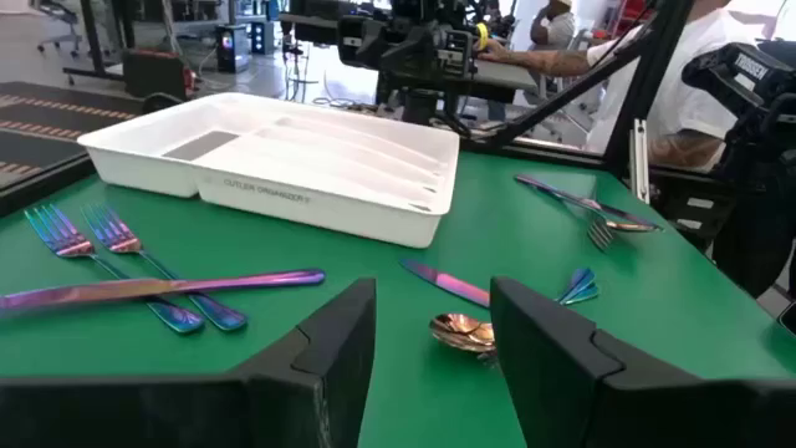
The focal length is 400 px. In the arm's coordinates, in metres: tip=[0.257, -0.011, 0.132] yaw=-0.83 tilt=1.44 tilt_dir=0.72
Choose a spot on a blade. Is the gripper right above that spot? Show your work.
Blade: pixel (460, 288)
Going straight down, the gripper lands: below the picture
Offset right in the picture ≈ 0.064 m
Offset up in the picture ≈ 0.218 m
Picture right, in the arm's axes = (cos(yaw), sin(yaw)) = (cos(-0.83), sin(-0.83)) = (0.675, -0.738)
Picture up, in the arm's axes = (-sin(yaw), cos(yaw)) = (0.738, 0.675)
Move = offset right × picture right + offset up × picture up = 0.064 × (0.675, -0.738) + 0.218 × (0.738, 0.675) = (0.204, 0.100) m
New position = tip + move = (0.257, -0.011) + (0.204, 0.100) = (0.461, 0.089) m
Length of the move = √(0.204² + 0.100²) = 0.227 m
Lined up (within 0.02 m)? 0.227 ≥ 0.02, so no
